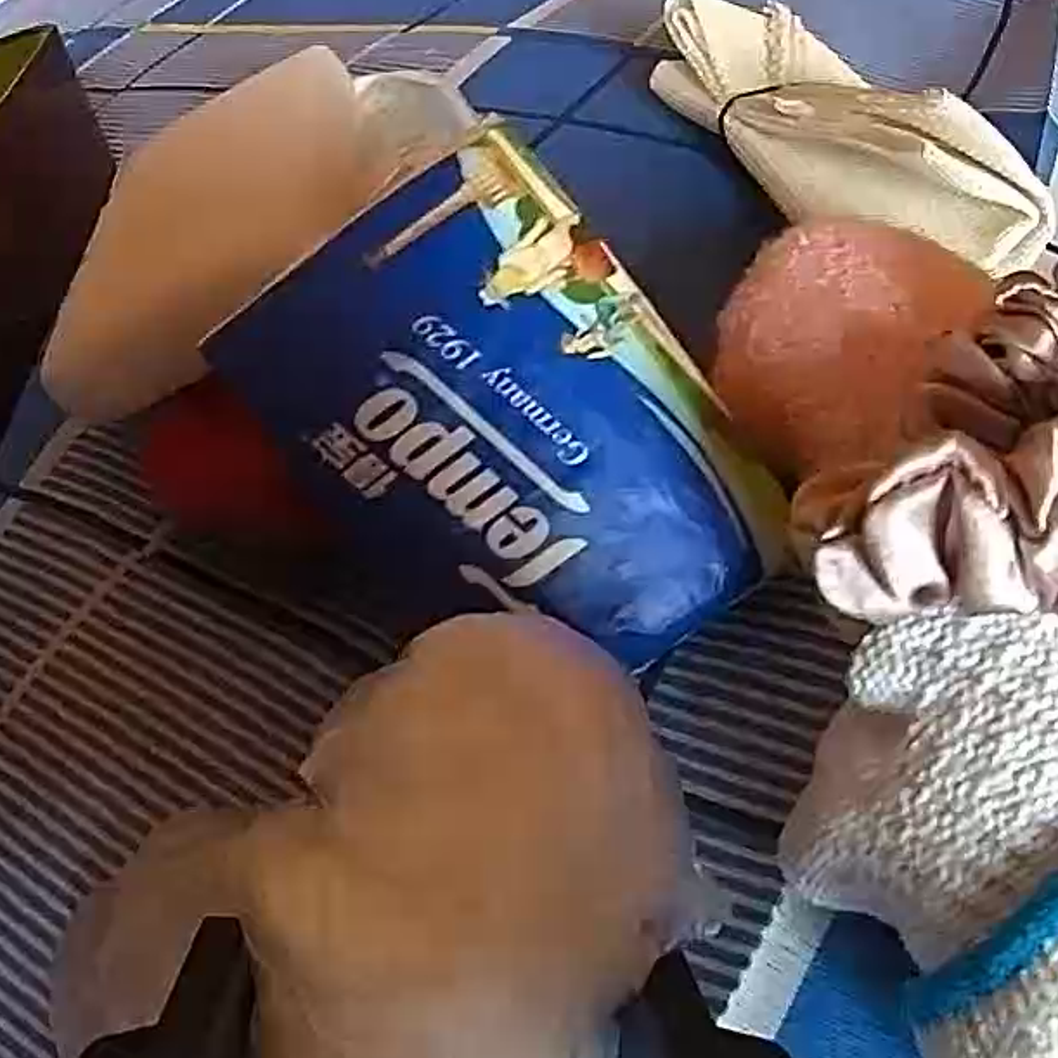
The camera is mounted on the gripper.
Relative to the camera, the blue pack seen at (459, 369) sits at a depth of 13.4 centimetres.
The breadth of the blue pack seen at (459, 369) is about 7.1 centimetres.
